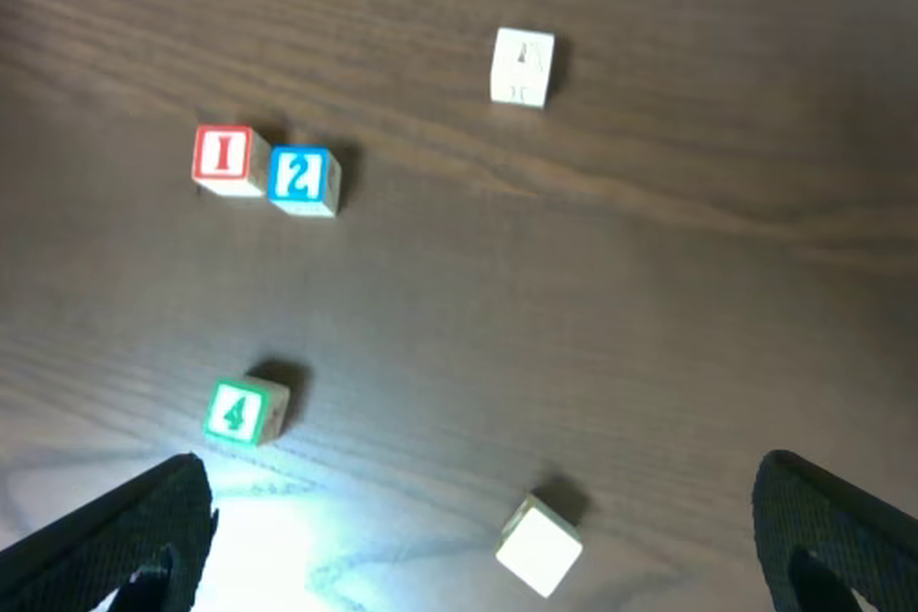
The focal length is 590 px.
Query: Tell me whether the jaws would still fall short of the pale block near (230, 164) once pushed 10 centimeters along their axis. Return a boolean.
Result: True
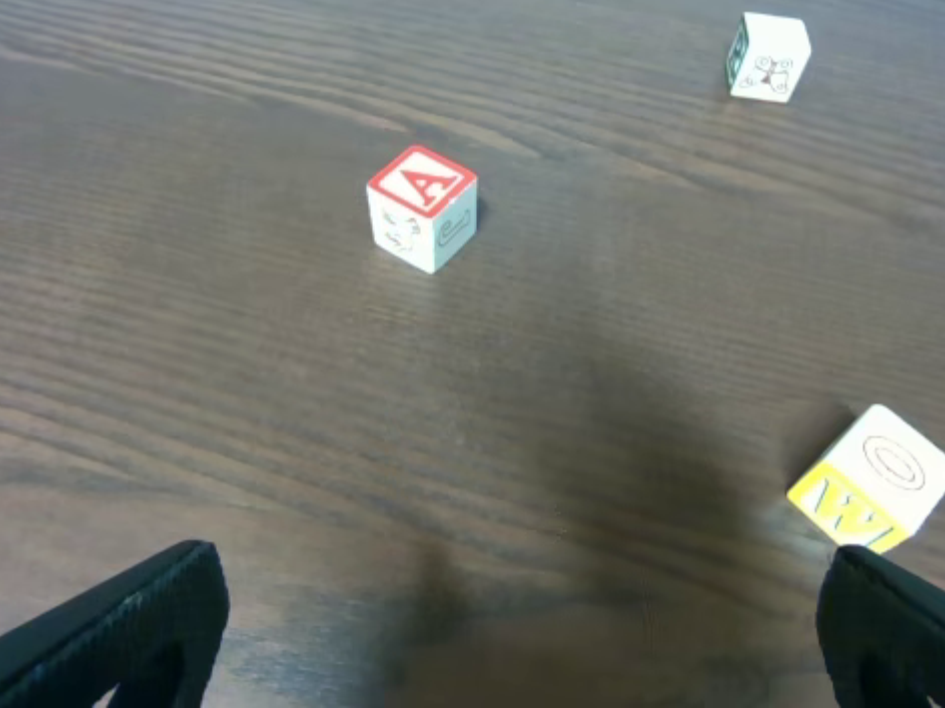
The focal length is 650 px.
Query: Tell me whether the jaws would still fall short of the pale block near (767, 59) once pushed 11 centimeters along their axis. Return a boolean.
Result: True
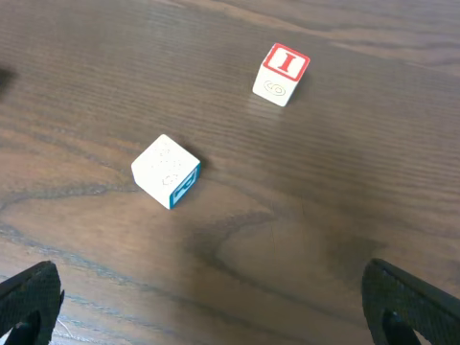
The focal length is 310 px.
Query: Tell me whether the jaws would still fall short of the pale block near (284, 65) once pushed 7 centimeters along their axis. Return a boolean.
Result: True
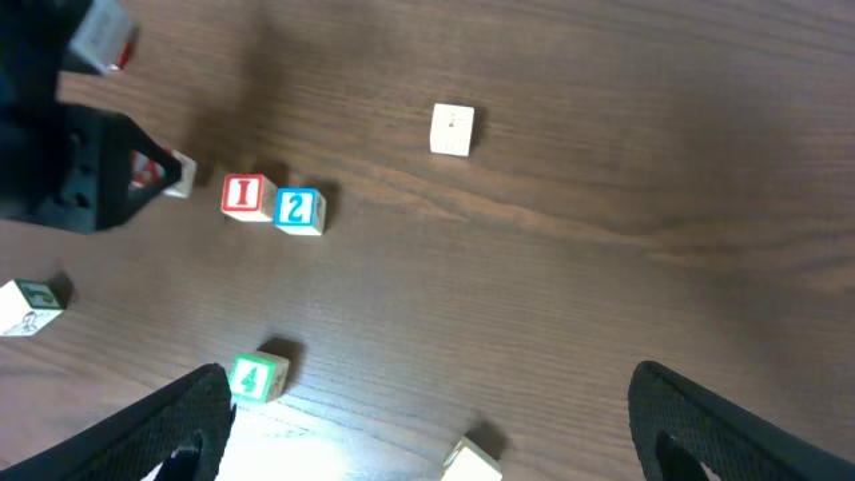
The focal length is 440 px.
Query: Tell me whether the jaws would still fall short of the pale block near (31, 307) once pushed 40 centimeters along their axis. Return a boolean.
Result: False
